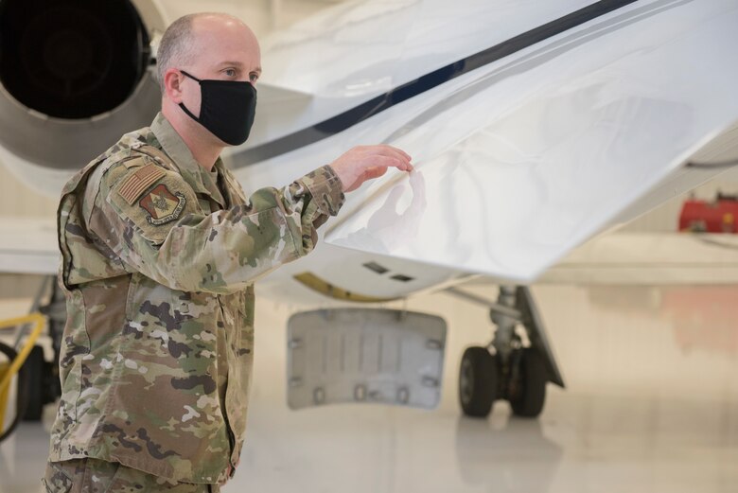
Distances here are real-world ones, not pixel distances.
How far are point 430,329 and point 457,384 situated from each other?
280 cm

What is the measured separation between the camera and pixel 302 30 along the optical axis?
512cm

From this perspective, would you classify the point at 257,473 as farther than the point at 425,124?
Yes

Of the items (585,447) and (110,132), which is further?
(585,447)

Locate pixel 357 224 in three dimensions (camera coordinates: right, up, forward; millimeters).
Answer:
(-31, 57, 2584)

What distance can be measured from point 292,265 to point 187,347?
2.60 meters

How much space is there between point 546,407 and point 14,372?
4.17 metres

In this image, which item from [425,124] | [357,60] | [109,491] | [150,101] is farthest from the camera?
[150,101]

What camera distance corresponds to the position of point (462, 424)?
23.2ft

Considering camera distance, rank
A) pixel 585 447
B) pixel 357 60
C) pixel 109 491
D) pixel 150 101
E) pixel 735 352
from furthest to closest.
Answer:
pixel 735 352, pixel 585 447, pixel 150 101, pixel 357 60, pixel 109 491

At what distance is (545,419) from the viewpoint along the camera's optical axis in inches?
291

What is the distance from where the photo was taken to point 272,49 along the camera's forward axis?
17.3 ft

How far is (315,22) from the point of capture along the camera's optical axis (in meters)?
5.05

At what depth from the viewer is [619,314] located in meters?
15.4

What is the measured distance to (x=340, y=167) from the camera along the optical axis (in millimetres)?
2320

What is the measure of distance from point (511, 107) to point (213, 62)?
94cm

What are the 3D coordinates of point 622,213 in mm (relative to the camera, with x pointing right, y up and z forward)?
(537, 70, 2080)

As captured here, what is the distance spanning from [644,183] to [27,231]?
6.08 meters

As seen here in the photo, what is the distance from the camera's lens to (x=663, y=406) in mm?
7969

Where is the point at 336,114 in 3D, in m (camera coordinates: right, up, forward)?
(-0.15, 0.59, 4.38)

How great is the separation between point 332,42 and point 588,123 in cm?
239

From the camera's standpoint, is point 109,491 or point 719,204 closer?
point 109,491

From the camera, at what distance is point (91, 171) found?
238 cm
